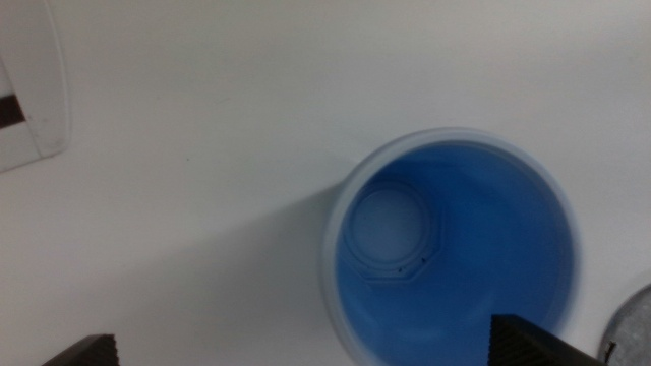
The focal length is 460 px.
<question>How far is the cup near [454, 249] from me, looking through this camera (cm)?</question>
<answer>19.0 cm</answer>
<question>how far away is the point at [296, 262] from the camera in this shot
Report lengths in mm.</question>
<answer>195 mm</answer>
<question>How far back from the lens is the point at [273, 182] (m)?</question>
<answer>0.193 m</answer>
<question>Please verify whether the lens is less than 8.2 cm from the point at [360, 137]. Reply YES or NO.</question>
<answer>NO</answer>
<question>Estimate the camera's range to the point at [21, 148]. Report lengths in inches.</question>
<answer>7.1 in</answer>
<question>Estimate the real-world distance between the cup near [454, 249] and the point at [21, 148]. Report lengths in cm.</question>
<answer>17.7 cm</answer>
